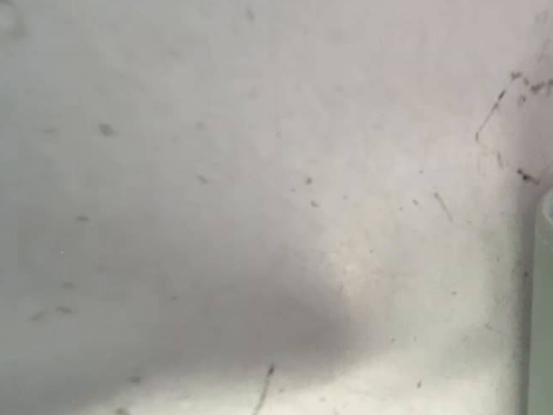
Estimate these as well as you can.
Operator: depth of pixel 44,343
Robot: Looks like 9.7 cm.
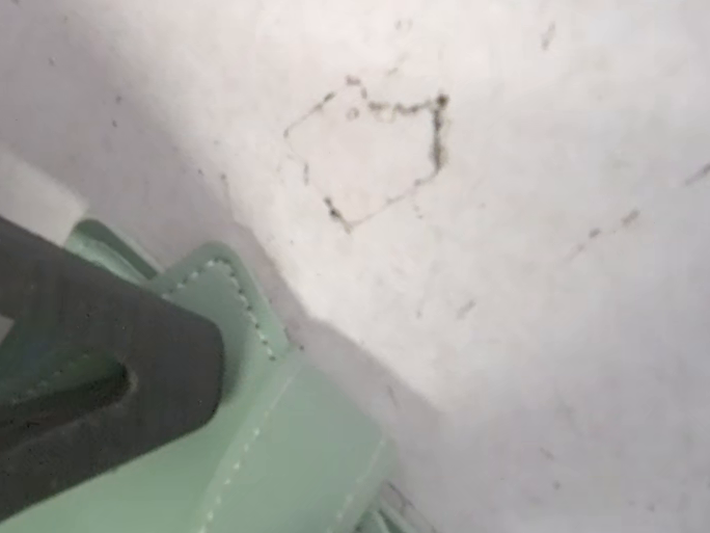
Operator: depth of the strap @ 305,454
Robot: Looks like 10.9 cm.
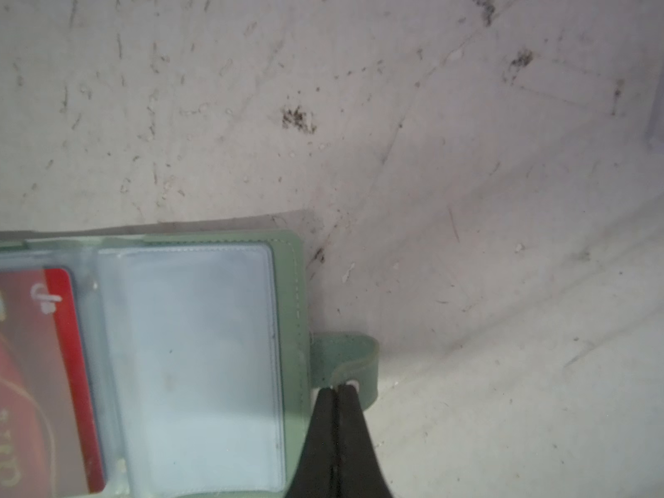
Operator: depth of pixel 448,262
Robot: Looks like 11.7 cm.
